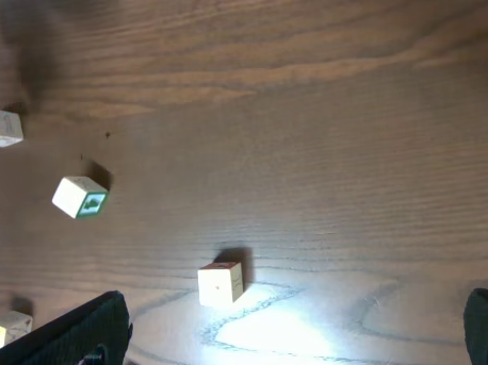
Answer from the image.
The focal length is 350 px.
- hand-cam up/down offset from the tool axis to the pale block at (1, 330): Down 200 mm.
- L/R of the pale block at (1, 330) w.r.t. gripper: Left.
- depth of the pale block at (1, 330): 344 mm.
